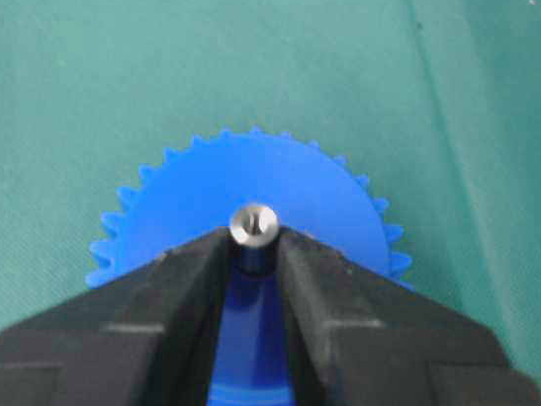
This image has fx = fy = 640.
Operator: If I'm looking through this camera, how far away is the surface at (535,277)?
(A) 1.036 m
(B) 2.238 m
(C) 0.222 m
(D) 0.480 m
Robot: C
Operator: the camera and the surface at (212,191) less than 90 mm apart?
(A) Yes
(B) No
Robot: B
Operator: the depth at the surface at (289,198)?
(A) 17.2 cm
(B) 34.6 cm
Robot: A
